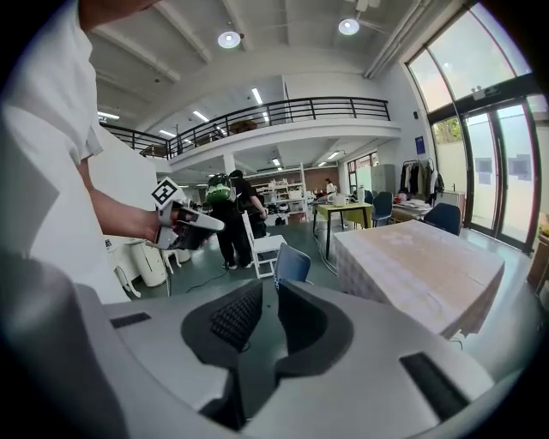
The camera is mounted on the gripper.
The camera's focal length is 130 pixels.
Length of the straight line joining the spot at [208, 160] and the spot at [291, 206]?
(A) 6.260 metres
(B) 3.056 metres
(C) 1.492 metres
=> B
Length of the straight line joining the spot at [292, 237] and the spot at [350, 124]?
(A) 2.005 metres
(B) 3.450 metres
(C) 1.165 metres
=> B
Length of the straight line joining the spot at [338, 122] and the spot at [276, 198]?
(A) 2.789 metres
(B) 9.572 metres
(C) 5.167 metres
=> A
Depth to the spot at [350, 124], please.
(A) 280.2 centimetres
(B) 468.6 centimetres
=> A
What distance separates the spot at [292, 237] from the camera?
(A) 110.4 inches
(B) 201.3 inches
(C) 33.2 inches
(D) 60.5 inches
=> A
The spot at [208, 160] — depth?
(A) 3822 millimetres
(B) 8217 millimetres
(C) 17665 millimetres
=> A
